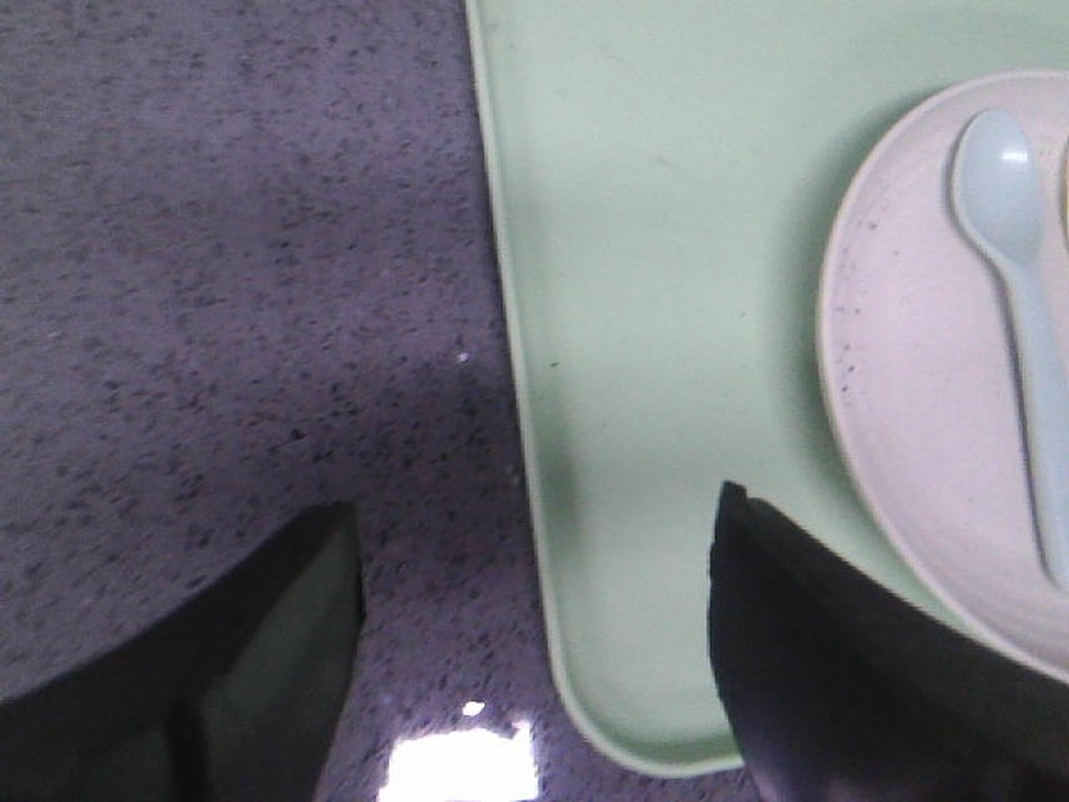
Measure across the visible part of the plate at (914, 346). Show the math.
Physical size ~ 16.1 cm
Edges: (943, 92), (943, 600)
Apparent size = 600 - 92 = 508 px
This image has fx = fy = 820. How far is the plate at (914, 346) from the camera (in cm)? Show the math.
Distance = focal length * physical size / apparent size = 820 * 16.1 / 508 = 26.0 cm
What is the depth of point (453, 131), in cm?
25.7
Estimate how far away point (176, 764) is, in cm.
6.8
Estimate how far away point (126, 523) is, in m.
0.22
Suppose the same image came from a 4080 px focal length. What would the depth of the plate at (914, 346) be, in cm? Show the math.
Distance = focal length * physical size / apparent size = 4080 * 16.1 / 508 = 129.3 cm
